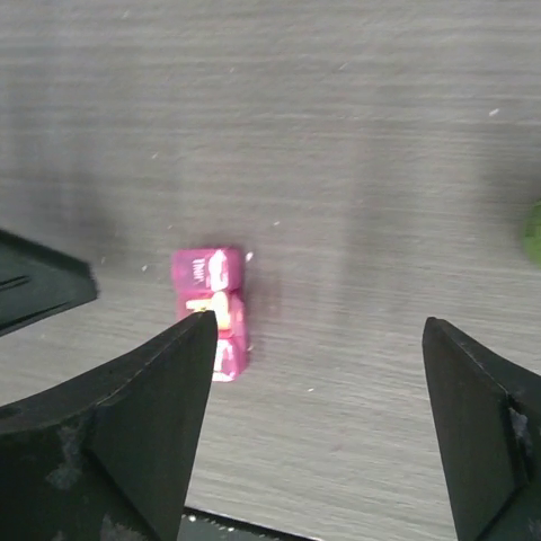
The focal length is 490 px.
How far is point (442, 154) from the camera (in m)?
0.286
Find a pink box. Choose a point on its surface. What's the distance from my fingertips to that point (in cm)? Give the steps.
Where the fingertips would meet: at (315, 327), depth ≈ 14.9 cm
Pink box: at (207, 267), depth ≈ 30.6 cm
Forward = object depth - fingertip depth = 30.6 - 14.9 = 15.7 cm
Right of the fingertips ≈ -7.1 cm
Down from the fingertips ≈ -2.0 cm
Total distance = √(forward² + right² + down²) = √(15.7² + (-7.1)² + (-2.0)²) = 17.3 cm
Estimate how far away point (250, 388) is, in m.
0.334
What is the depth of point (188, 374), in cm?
12.3
